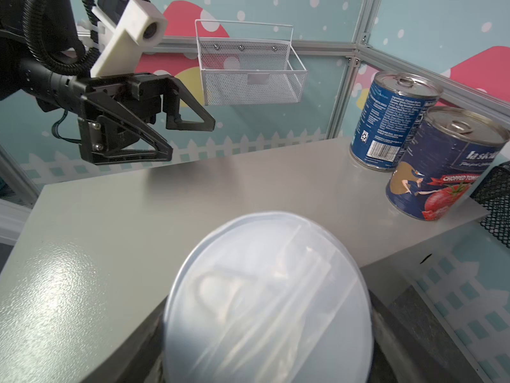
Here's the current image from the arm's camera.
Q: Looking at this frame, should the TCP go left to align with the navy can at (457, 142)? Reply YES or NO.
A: NO
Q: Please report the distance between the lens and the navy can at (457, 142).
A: 0.206 m
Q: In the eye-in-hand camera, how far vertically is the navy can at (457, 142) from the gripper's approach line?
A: up: 0.027 m
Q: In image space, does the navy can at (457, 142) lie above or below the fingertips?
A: above
